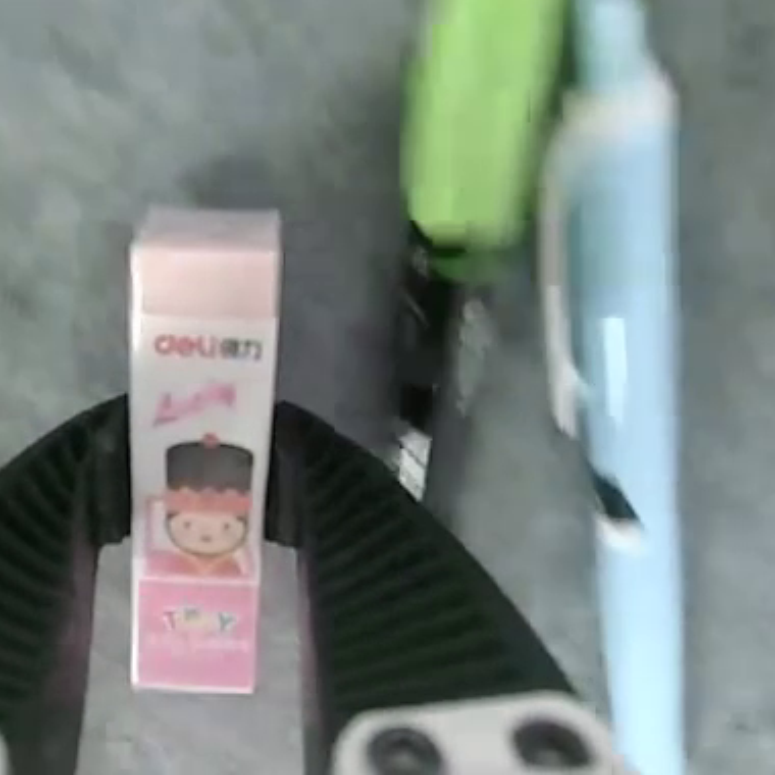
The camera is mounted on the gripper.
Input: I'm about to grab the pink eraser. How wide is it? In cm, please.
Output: 1.7cm.
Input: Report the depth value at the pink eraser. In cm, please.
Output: 11.3cm.
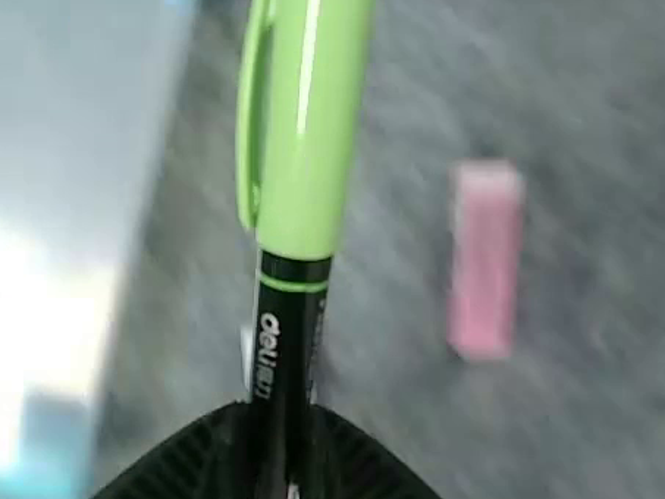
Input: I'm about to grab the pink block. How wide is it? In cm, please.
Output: 2.2cm.
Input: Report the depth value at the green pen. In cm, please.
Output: 10.0cm.
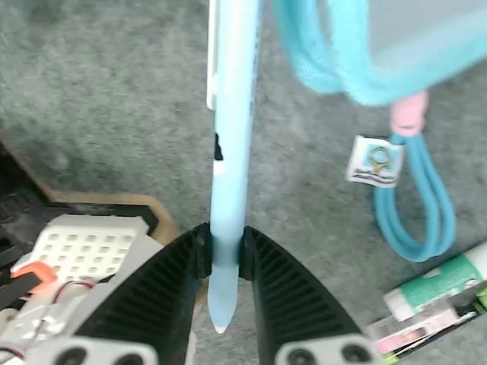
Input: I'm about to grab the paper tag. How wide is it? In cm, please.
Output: 3.2cm.
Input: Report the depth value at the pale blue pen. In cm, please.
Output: 10.7cm.
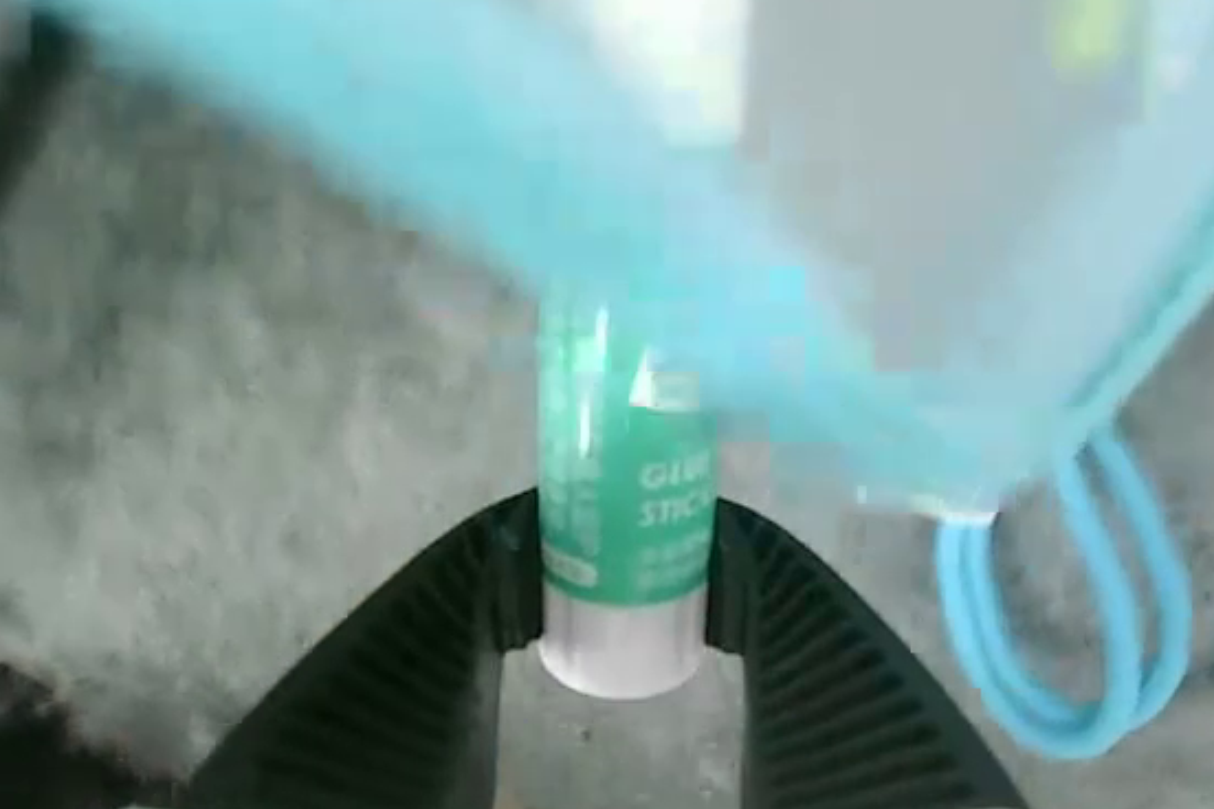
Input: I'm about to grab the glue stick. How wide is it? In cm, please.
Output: 2.1cm.
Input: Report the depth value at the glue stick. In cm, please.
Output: 11.4cm.
